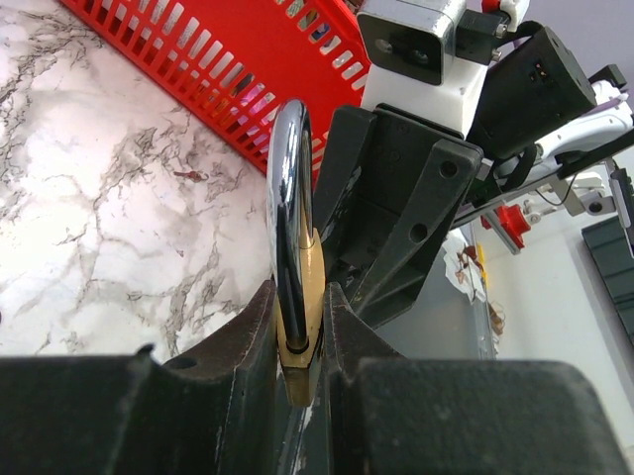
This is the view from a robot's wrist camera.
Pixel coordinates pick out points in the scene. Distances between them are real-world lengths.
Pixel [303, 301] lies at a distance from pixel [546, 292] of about 2.9 m.
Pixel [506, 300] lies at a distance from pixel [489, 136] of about 2.8 m.
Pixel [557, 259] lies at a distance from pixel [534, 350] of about 0.7 m.
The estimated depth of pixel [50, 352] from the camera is 0.3 m.
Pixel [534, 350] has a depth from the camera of 2.4 m.
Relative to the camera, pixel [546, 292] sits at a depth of 2.6 m.
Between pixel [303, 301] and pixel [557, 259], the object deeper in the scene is pixel [557, 259].
